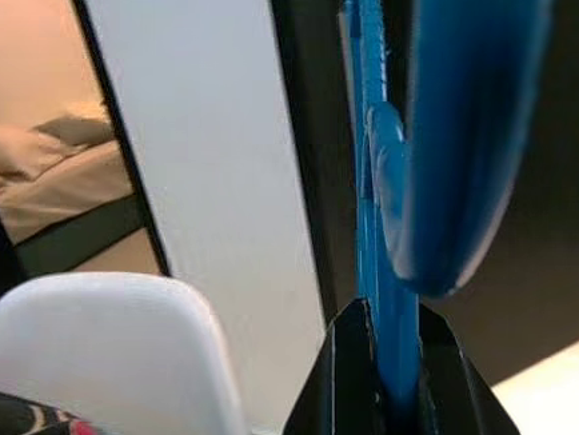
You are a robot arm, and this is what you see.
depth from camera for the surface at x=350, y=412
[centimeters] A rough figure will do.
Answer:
About 7 centimeters from the camera.
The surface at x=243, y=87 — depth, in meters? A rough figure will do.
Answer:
Maybe 0.81 meters.
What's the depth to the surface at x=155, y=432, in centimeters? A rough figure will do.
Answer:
About 45 centimeters from the camera.
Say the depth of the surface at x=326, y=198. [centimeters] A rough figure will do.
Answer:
Roughly 86 centimeters from the viewpoint.
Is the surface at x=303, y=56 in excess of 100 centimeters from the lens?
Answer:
No
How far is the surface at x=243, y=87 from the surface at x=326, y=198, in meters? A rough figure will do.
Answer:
The distance is about 0.21 meters.
